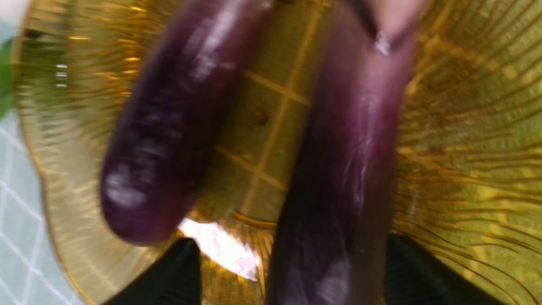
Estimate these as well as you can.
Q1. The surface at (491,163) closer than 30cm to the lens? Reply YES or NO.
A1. YES

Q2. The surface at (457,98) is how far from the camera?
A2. 14.3cm

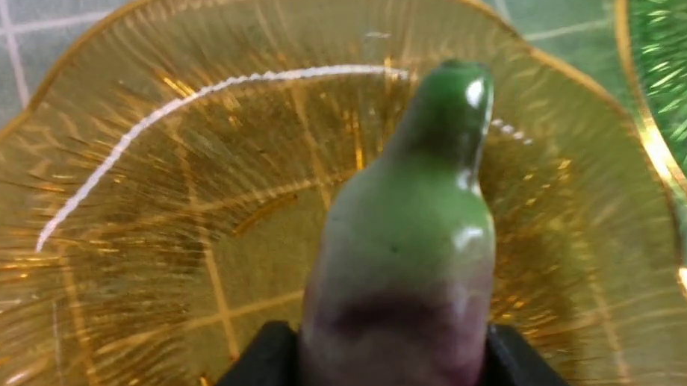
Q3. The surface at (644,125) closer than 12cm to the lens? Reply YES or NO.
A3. NO

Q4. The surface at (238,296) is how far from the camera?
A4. 25.1cm

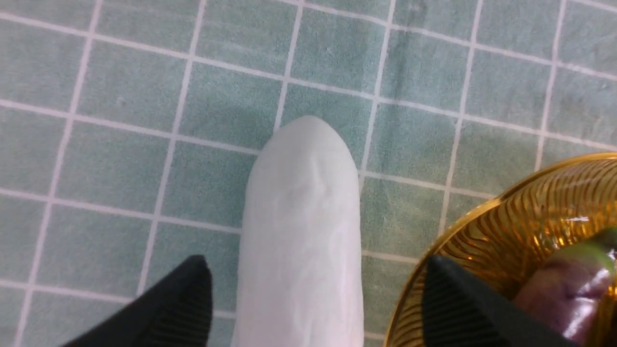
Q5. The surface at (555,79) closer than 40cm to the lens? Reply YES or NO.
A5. YES

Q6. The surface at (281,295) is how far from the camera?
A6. 16.3cm

